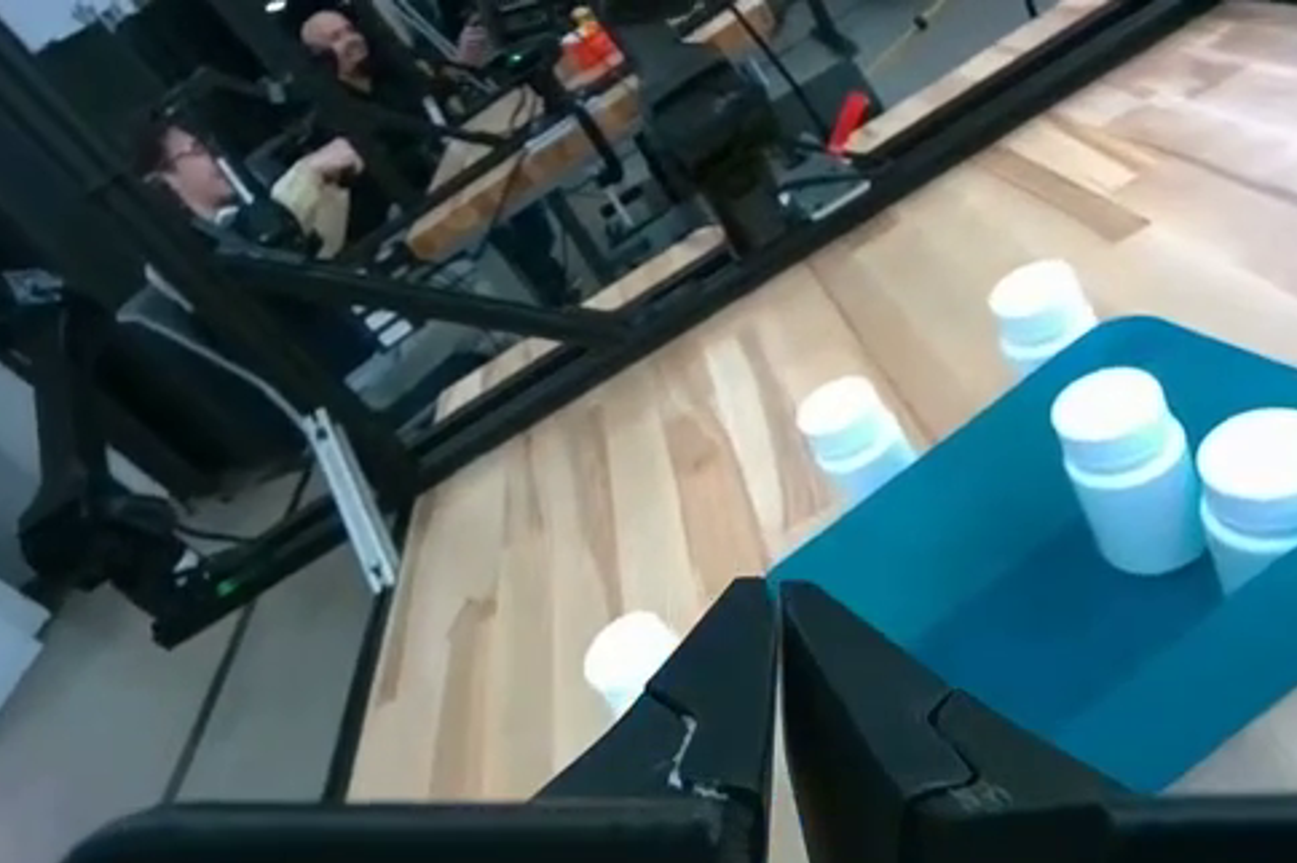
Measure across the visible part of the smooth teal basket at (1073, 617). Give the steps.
True size ≈ 13.5 cm
Edge pixels: (1013, 390), (1258, 712)
Size in the image = √((1258 − 1013)² + (712 − 390)²) = 405 px
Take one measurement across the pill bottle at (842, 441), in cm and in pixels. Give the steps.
True size ≈ 3.8 cm
Edge pixels: (815, 461), (887, 410)
Size in the image = √((887 − 815)² + (461 − 410)²) = 88 px
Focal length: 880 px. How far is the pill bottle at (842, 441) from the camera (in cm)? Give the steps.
Depth = focal length × true size / size in the image = 880 × 3.8 / 88 = 38.0 cm
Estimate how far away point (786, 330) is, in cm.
60.8
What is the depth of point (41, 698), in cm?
339.6
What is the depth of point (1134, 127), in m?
0.562
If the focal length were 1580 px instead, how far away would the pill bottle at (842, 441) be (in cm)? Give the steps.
Depth = focal length × true size / size in the image = 1580 × 3.8 / 88 = 68.2 cm
